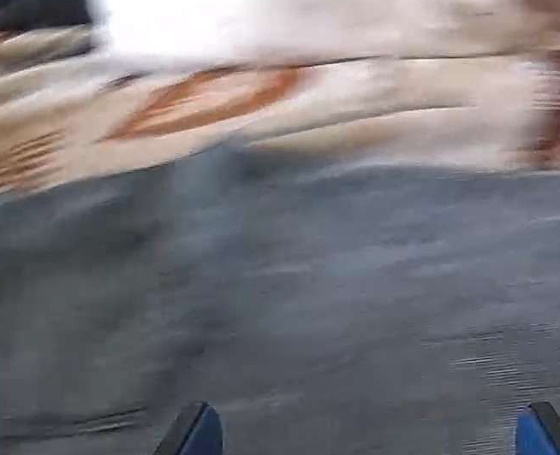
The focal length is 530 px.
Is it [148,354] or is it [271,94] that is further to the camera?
[271,94]

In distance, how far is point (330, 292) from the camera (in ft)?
0.72

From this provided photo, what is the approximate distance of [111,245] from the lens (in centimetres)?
24.7

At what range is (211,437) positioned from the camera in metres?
0.10

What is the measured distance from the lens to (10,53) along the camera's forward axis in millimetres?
515

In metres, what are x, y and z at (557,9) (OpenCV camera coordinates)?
(0.249, -0.211, 0.413)

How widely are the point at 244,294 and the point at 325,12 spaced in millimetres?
261

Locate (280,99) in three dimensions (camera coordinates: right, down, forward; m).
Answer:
(-0.001, -0.094, 0.379)

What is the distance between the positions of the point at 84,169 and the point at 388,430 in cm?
28.2

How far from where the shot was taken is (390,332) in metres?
0.20

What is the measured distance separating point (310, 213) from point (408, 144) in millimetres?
79

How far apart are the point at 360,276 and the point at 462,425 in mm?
78

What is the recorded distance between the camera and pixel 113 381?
0.20 metres

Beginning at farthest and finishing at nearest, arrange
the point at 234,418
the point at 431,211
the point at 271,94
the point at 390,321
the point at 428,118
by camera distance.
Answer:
the point at 271,94
the point at 428,118
the point at 431,211
the point at 390,321
the point at 234,418

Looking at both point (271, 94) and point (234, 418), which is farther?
point (271, 94)

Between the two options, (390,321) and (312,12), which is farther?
(312,12)

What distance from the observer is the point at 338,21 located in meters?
0.39

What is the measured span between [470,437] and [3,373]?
0.630 feet

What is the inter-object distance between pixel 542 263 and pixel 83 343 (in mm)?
199

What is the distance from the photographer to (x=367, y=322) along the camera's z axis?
0.673ft

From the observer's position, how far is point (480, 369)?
182 millimetres

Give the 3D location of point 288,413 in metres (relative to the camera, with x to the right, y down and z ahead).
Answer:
(0.002, 0.067, 0.182)

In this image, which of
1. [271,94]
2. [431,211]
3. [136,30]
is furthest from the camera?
[136,30]
